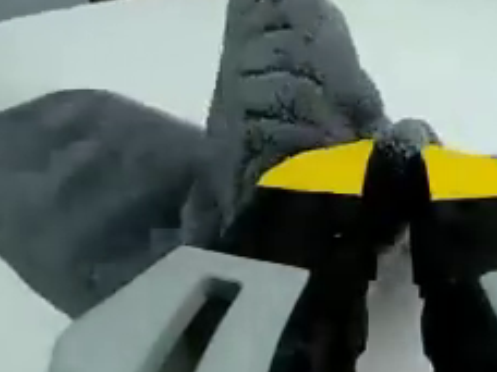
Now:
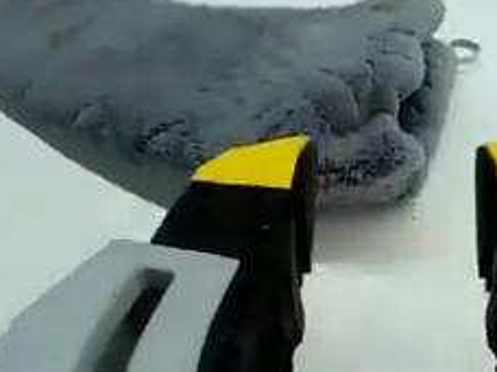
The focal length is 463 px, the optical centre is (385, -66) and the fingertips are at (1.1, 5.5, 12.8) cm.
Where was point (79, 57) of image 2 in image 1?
[90, 203]
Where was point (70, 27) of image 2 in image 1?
[80, 160]
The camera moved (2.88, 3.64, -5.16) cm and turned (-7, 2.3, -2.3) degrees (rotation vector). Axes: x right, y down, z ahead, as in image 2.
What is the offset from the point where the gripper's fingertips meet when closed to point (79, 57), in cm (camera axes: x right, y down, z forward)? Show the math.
In image 1: (90, 203)
Lens distortion: too large to triangulate
Depth ~ 20.6 cm
Right of the camera ~ -16.7 cm
Down from the camera ~ 6.8 cm
Offset = (right, down, depth) - fingertips = (-16.7, 6.8, 20.6) - (1.1, 5.5, 12.8) = (-17.8, 1.3, 7.8) cm
Between the fingers? no
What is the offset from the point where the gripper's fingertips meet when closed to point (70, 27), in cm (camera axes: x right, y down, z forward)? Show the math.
In image 1: (80, 160)
Lens distortion: too large to triangulate
Depth ~ 24.5 cm
Right of the camera ~ -20.4 cm
Down from the camera ~ 6.0 cm
Offset = (right, down, depth) - fingertips = (-20.4, 6.0, 24.5) - (1.1, 5.5, 12.8) = (-21.5, 0.5, 11.7) cm
Between the fingers? no
